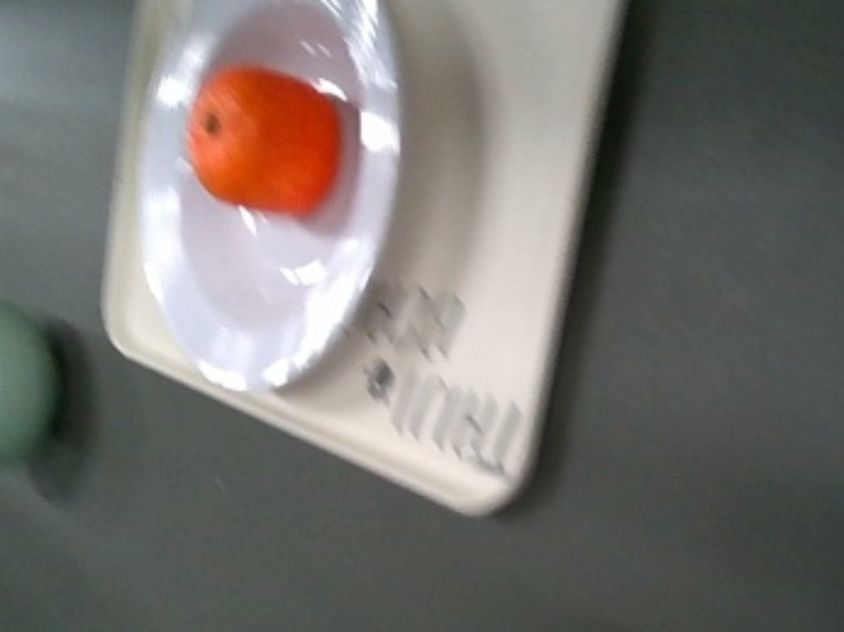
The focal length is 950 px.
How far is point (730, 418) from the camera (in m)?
0.336
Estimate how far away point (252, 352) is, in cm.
49.4
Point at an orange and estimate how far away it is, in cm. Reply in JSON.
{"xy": [264, 137], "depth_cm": 43.2}
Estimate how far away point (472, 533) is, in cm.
41.9
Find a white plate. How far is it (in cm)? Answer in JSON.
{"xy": [254, 289], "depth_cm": 51.7}
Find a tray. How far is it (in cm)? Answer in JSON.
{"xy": [432, 389], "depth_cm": 43.0}
